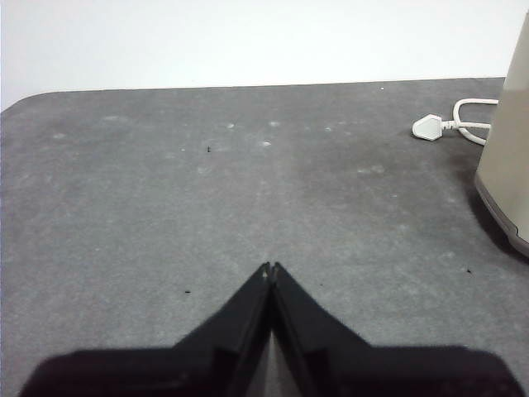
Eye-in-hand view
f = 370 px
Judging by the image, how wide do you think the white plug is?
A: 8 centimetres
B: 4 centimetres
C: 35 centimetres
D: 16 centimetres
B: 4 centimetres
